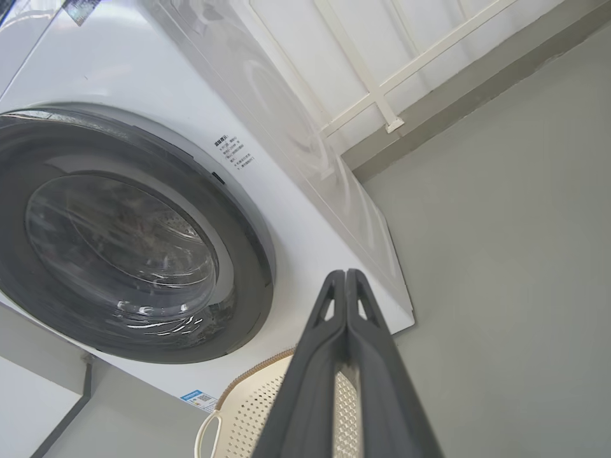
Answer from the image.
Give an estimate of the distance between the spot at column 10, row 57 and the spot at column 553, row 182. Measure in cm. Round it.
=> 89 centimeters
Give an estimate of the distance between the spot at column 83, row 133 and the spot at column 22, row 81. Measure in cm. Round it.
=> 10 centimeters
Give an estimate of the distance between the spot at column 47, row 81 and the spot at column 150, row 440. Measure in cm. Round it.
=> 100 centimeters
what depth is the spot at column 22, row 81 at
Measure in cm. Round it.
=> 37 centimeters
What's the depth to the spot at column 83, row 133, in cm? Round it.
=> 37 centimeters
